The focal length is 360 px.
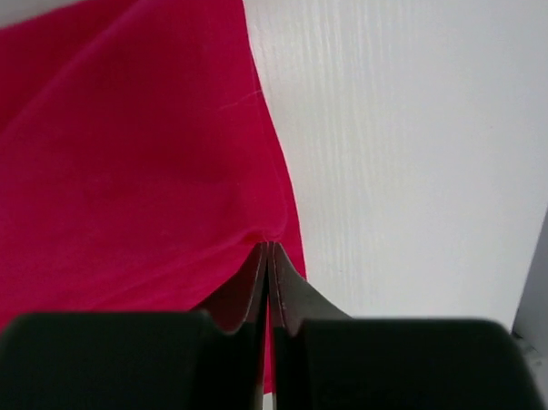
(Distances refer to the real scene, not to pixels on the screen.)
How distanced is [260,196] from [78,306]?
0.402ft

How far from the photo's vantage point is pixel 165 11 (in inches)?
5.78

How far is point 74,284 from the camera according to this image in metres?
0.194

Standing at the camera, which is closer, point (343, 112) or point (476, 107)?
point (343, 112)

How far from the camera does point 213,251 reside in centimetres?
20.9

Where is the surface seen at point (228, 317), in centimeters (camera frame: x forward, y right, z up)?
(7.4, -1.0, -2.3)

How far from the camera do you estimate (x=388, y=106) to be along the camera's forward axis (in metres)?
0.203

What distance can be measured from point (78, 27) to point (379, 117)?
6.09 inches

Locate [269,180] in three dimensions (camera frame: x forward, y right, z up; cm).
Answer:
(20.2, -0.3, 1.4)

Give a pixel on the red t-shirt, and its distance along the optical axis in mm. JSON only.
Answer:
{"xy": [114, 167], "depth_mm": 171}

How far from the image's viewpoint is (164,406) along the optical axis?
28mm

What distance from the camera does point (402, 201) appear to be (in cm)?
24.3

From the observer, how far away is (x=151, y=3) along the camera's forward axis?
0.144 metres

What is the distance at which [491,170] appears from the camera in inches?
9.90

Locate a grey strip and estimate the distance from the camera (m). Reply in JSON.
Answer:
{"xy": [543, 277], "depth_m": 0.345}

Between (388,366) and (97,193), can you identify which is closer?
(388,366)

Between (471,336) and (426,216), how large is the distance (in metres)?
0.242

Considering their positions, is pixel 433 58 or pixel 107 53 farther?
pixel 433 58

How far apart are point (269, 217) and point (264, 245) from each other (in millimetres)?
69
